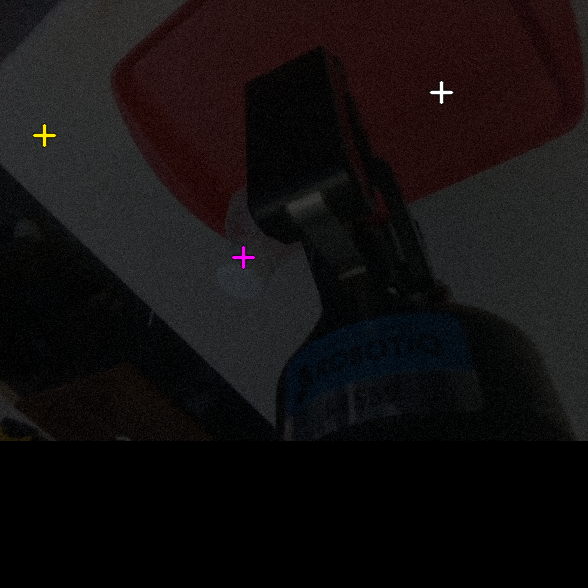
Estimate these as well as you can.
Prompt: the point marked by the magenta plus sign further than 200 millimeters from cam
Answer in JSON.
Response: {"answer": true}

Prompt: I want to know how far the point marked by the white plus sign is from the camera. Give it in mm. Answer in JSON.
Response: {"answer_mm": 470}

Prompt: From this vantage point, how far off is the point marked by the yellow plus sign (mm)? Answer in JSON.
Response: {"answer_mm": 622}

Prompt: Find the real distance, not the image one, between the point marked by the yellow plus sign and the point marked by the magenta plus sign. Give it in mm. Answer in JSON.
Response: {"answer_mm": 396}

